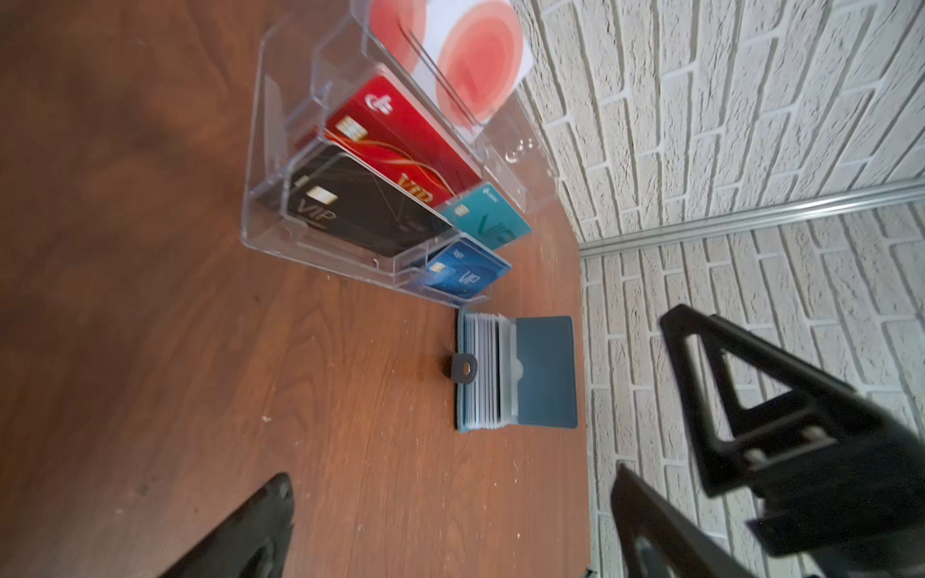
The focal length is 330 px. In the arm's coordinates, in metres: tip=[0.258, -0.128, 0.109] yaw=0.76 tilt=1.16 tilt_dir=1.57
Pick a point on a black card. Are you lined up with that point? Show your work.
Black card: at (348, 201)
Spot straight below the gripper: (257, 457)
Offset right in the image ≈ 0.008 m
Offset up in the image ≈ 0.111 m
Image right, in the arm's axes = (cos(yaw), sin(yaw)) = (cos(0.76), sin(0.76)) = (0.725, 0.689)
Image up, in the arm's axes = (-sin(yaw), cos(yaw)) = (-0.689, 0.725)
Move = offset right × image right + offset up × image up = 0.008 × (0.725, 0.689) + 0.111 × (-0.689, 0.725) = (-0.071, 0.086) m
New position = tip + move = (0.258, -0.128) + (-0.071, 0.086) = (0.187, -0.042) m
Length of the move = √((-0.071)² + 0.086²) = 0.112 m
Lined up (within 0.02 m)? 0.112 ≥ 0.02, so no
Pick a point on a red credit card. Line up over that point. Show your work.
Red credit card: at (380, 125)
Spot straight below the gripper: (257, 457)
Offset right in the image ≈ -0.001 m
Offset up in the image ≈ 0.134 m
Image right, in the arm's axes = (cos(yaw), sin(yaw)) = (cos(0.76), sin(0.76)) = (0.725, 0.689)
Image up, in the arm's axes = (-sin(yaw), cos(yaw)) = (-0.689, 0.725)
Move = offset right × image right + offset up × image up = -0.001 × (0.725, 0.689) + 0.134 × (-0.689, 0.725) = (-0.093, 0.096) m
New position = tip + move = (0.258, -0.128) + (-0.093, 0.096) = (0.165, -0.032) m
Length of the move = √((-0.093)² + 0.096²) = 0.134 m
Lined up to begin with (within 0.02 m)? 0.134 ≥ 0.02, so no
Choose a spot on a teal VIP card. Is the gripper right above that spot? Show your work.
Teal VIP card: at (480, 213)
Spot straight below the gripper: (257, 457)
Offset right in the image ≈ 0.102 m
Offset up in the image ≈ 0.143 m
Image right, in the arm's axes = (cos(yaw), sin(yaw)) = (cos(0.76), sin(0.76)) = (0.725, 0.689)
Image up, in the arm's axes = (-sin(yaw), cos(yaw)) = (-0.689, 0.725)
Move = offset right × image right + offset up × image up = 0.102 × (0.725, 0.689) + 0.143 × (-0.689, 0.725) = (-0.025, 0.174) m
New position = tip + move = (0.258, -0.128) + (-0.025, 0.174) = (0.233, 0.046) m
Length of the move = √((-0.025)² + 0.174²) = 0.176 m
Lined up (within 0.02 m)? 0.176 ≥ 0.02, so no
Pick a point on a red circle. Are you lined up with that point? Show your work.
Red circle: at (483, 46)
Spot straight below the gripper: (257, 457)
Offset right in the image ≈ 0.030 m
Offset up in the image ≈ 0.184 m
Image right, in the arm's axes = (cos(yaw), sin(yaw)) = (cos(0.76), sin(0.76)) = (0.725, 0.689)
Image up, in the arm's axes = (-sin(yaw), cos(yaw)) = (-0.689, 0.725)
Move = offset right × image right + offset up × image up = 0.030 × (0.725, 0.689) + 0.184 × (-0.689, 0.725) = (-0.105, 0.154) m
New position = tip + move = (0.258, -0.128) + (-0.105, 0.154) = (0.153, 0.026) m
Length of the move = √((-0.105)² + 0.154²) = 0.186 m
Lined up (within 0.02 m)? 0.186 ≥ 0.02, so no
